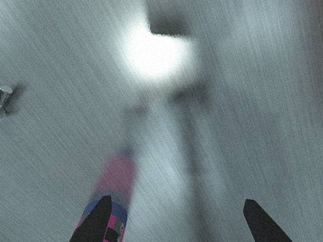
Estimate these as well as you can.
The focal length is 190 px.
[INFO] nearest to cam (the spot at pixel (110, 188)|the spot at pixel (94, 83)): The spot at pixel (94, 83).
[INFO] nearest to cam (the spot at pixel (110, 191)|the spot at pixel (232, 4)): The spot at pixel (232, 4).
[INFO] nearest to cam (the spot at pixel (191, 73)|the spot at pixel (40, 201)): The spot at pixel (191, 73).
